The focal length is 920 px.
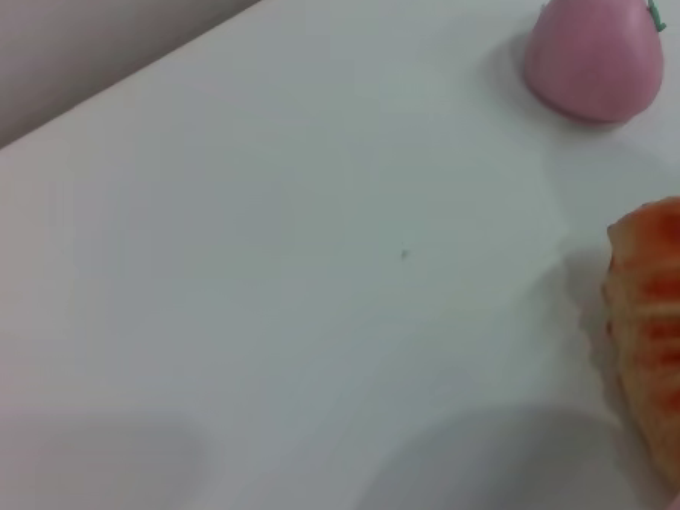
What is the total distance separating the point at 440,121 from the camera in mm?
404

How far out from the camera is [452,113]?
16.05 inches

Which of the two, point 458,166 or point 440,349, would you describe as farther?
point 458,166

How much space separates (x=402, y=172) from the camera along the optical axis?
385 millimetres

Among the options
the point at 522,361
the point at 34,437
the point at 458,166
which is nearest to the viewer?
the point at 34,437

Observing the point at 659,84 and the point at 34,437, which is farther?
the point at 659,84

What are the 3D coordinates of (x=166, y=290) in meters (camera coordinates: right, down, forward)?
(-0.063, 0.013, 0.339)

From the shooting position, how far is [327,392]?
1.071ft

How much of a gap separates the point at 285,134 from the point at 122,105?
67 millimetres

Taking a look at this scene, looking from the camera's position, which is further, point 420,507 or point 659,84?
point 659,84

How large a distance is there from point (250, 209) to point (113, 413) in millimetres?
97

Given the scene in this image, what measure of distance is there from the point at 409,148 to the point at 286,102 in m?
0.056

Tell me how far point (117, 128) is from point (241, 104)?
52 millimetres

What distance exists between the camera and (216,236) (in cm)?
35.5

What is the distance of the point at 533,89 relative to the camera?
1.384ft

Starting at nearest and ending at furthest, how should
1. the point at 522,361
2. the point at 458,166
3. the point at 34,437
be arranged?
the point at 34,437 < the point at 522,361 < the point at 458,166

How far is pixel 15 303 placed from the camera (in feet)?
1.077

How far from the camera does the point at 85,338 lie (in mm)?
325

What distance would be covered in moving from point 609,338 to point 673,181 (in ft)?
0.301

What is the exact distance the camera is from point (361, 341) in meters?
0.339

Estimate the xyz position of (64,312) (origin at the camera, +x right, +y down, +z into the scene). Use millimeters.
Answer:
(-96, 20, 329)

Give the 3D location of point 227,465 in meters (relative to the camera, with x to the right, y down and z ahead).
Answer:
(-0.037, 0.069, 0.307)
